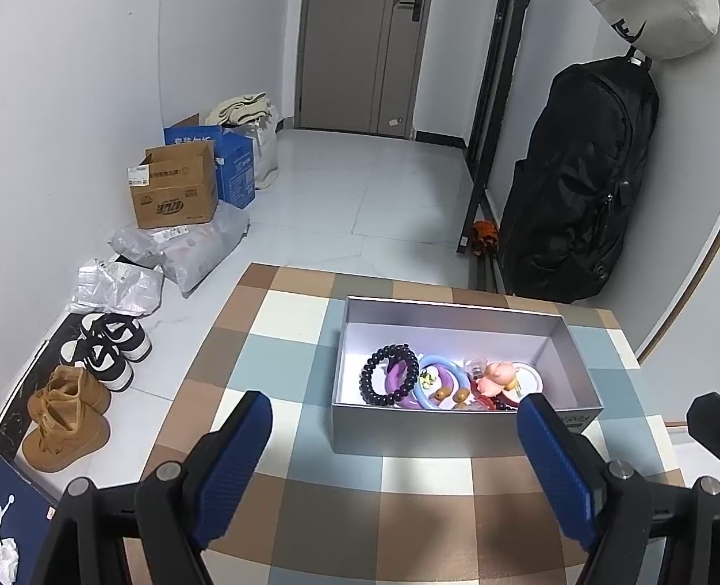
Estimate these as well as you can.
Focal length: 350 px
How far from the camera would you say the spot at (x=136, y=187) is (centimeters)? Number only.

90.0

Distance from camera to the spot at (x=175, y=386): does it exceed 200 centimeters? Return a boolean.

false

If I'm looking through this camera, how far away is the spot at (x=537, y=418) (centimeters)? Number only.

8.8

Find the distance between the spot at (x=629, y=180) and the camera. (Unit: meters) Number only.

0.389

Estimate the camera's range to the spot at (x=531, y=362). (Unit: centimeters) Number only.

29.6

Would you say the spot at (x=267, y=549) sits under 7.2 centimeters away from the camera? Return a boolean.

false

